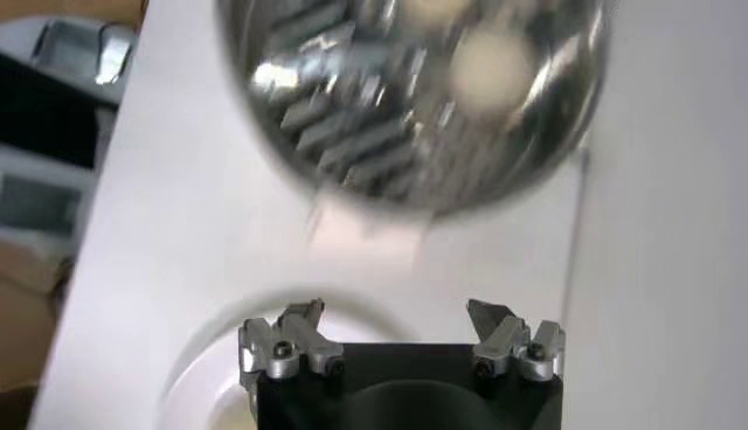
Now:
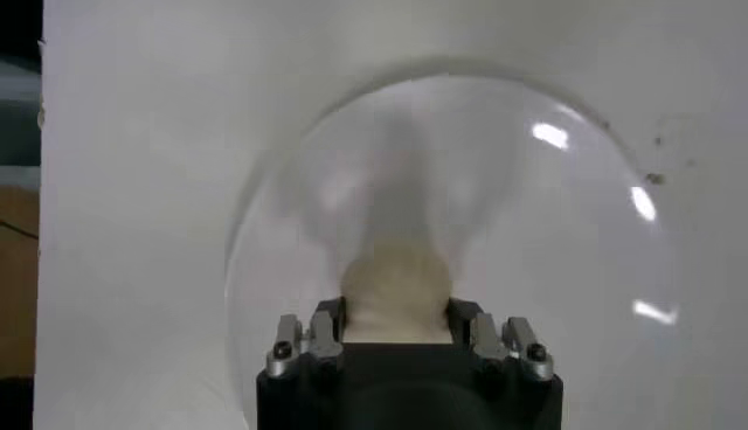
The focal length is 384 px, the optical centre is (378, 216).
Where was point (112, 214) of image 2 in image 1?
[96, 358]
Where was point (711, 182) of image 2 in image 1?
hidden
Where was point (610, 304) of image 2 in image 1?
out of view
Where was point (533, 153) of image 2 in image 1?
hidden
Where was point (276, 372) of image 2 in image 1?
on the gripper
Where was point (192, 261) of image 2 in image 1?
[139, 393]
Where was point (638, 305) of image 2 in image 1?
out of view
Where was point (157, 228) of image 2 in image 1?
[122, 370]
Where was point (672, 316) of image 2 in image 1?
out of view
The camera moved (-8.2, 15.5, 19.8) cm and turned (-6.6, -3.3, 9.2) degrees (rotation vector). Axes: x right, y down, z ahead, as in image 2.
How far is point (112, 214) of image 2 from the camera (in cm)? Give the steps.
In image 1: (96, 358)
Lens distortion: small
Corrected for the turn = (96, 358) rotated by (6.6, 3.3, -9.2) degrees = (159, 343)
Parallax in y = 343 - 214 = 129 px
Pixels from centre = 343 - 216 = 127 px
Depth = (focal length * move down - pixels from centre * move ahead) / parallax = (384 * 15.5 - 127 * 19.8) / 129 = (5952 - 2514.6) / 129 = 3437.4 / 129 = 26.6 cm
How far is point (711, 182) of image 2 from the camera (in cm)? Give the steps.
In image 1: hidden, so can't triangulate
Estimated depth ~ 30.2 cm
